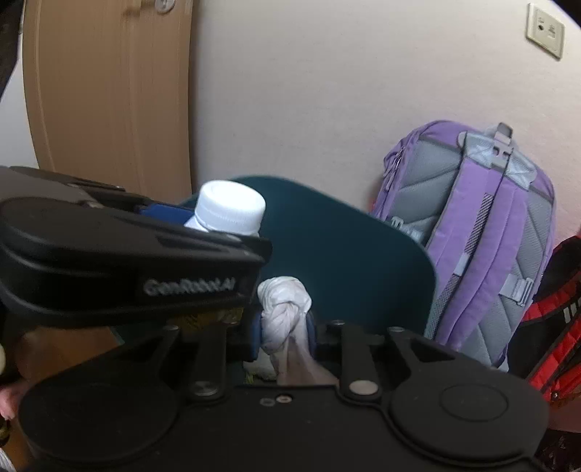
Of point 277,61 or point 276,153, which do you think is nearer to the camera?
point 277,61

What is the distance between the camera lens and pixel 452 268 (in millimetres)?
329

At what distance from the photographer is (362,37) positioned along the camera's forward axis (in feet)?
1.175

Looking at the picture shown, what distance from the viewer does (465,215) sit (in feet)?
1.017

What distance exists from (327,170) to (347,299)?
325 millimetres

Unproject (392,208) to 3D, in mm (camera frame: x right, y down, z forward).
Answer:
(164, -57, 391)

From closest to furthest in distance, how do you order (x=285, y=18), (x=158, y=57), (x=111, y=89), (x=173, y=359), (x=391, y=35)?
1. (x=173, y=359)
2. (x=391, y=35)
3. (x=285, y=18)
4. (x=158, y=57)
5. (x=111, y=89)

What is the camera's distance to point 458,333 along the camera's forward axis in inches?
12.80

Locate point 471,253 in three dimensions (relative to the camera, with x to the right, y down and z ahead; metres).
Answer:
(0.279, 0.012, 0.336)

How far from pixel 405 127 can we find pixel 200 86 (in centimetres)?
47.4

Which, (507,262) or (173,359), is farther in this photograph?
(507,262)

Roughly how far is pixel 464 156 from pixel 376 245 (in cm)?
21.7

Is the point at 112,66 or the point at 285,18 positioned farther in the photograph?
the point at 112,66

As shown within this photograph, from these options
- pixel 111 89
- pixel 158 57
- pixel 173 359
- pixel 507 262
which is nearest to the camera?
pixel 173 359

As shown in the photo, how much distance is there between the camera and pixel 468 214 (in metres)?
0.310

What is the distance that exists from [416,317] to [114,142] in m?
0.770

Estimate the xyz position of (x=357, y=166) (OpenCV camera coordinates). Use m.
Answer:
(0.144, -0.158, 0.511)

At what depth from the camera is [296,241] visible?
313 mm

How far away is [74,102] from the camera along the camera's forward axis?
0.519m

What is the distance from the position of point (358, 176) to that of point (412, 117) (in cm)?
16.6

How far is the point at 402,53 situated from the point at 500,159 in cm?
24.1

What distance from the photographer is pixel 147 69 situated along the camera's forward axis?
1.468ft

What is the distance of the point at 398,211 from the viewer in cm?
38.6
